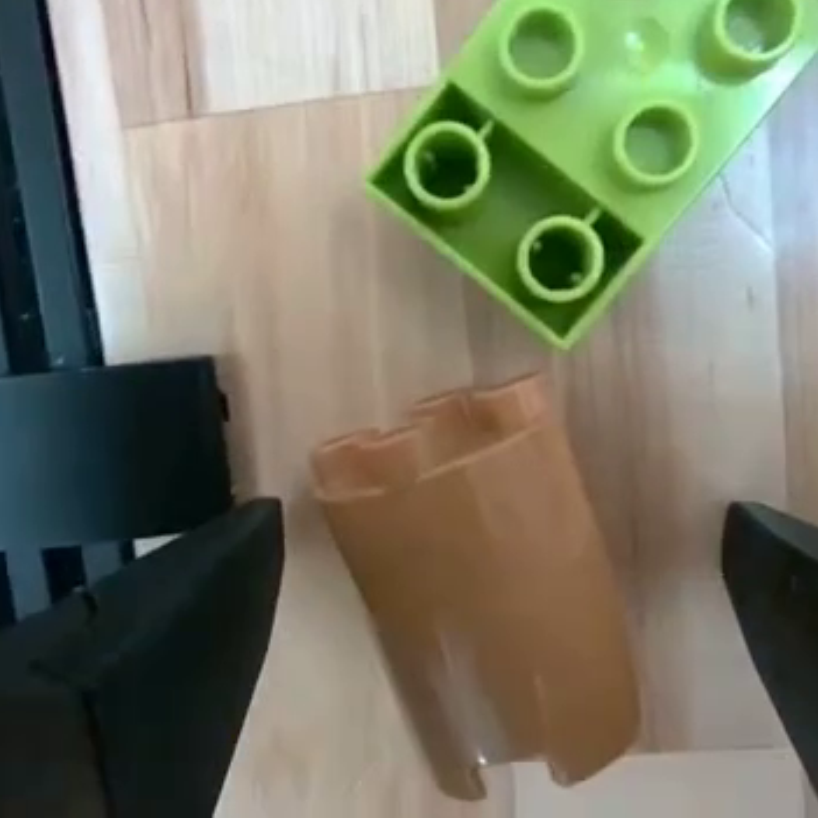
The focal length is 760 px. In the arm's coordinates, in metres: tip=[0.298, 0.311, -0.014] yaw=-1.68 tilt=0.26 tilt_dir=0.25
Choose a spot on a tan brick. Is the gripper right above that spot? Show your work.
Tan brick: at (483, 579)
Going straight down, the gripper lands at: (509, 532)
Error right in the picture ~ -0.003 m
Error up in the picture ~ 0.001 m
Picture right, in the arm's axes = (cos(yaw), sin(yaw)) = (cos(-1.68), sin(-1.68)) = (-0.109, -0.994)
Picture up, in the arm's axes = (-sin(yaw), cos(yaw)) = (0.994, -0.109)
Move = error right * picture right + error up * picture up = -0.003 * (-0.109, -0.994) + 0.001 * (0.994, -0.109) = (0.001, 0.003) m
Goal = tip + move = (0.298, 0.311) + (0.001, 0.003) = (0.299, 0.314) m
Distance to move = sqrt(0.001**2 + 0.003**2) = 0.003 m
Lined up (within 0.02 m)? 0.003 < 0.02, so yes
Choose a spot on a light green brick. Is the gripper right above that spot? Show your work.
Light green brick: at (625, 140)
Going straight down, the gripper lands at: (509, 532)
Error right in the picture ~ 0.012 m
Error up in the picture ~ 0.050 m
Picture right, in the arm's axes = (cos(yaw), sin(yaw)) = (cos(-1.68), sin(-1.68)) = (-0.109, -0.994)
Picture up, in the arm's axes = (-sin(yaw), cos(yaw)) = (0.994, -0.109)
Move = error right * picture right + error up * picture up = 0.012 * (-0.109, -0.994) + 0.050 * (0.994, -0.109) = (0.048, -0.017) m
Goal = tip + move = (0.298, 0.311) + (0.048, -0.017) = (0.346, 0.294) m
Distance to move = sqrt(0.048**2 + (-0.017)**2) = 0.051 m
Lined up (within 0.02 m)? 0.051 >= 0.02, so no
